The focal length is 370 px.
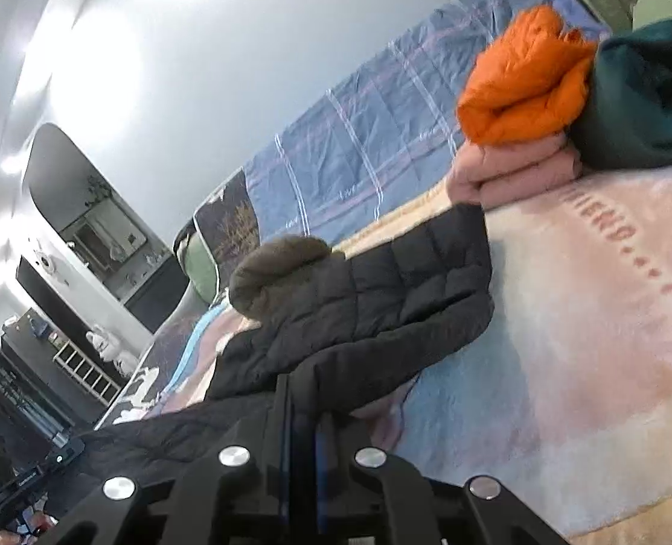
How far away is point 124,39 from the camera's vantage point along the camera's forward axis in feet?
4.514

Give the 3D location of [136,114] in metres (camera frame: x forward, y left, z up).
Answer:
(1.619, 1.021, 0.855)

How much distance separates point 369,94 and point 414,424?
115.1 cm

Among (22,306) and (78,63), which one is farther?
(22,306)

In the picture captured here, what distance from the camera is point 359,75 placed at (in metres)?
1.181

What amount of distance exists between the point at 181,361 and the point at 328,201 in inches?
29.05

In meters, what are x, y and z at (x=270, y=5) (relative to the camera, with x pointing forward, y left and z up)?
(1.182, 0.229, 1.076)

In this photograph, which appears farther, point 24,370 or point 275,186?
point 24,370

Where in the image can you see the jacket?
(358,305)

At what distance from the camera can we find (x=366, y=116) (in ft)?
3.919

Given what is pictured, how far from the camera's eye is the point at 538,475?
0.184 meters

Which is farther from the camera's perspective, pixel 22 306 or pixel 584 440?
pixel 22 306

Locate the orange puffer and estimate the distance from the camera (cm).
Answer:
(521, 76), 35.7 cm

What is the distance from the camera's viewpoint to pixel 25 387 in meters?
3.335

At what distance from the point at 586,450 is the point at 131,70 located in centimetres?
210.0

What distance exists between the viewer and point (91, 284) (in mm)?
2721

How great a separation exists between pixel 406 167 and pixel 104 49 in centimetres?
169.6

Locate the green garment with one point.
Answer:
(660, 94)

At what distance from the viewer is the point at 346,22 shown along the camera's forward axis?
1158 millimetres

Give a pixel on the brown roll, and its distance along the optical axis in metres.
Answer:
(280, 269), 0.787 metres

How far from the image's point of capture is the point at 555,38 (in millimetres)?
308
